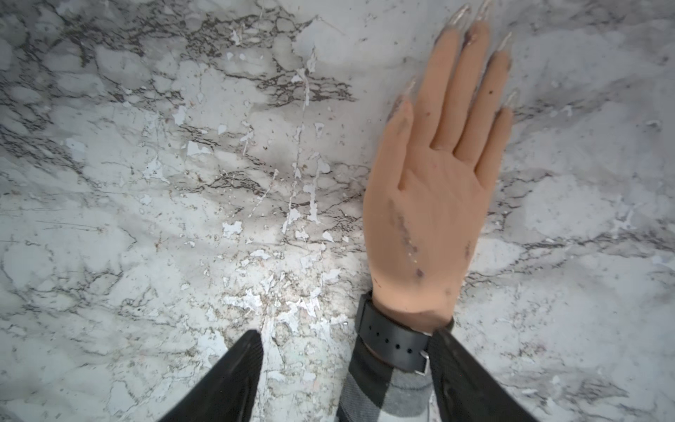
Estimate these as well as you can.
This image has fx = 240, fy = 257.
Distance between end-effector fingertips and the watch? approximately 57 mm
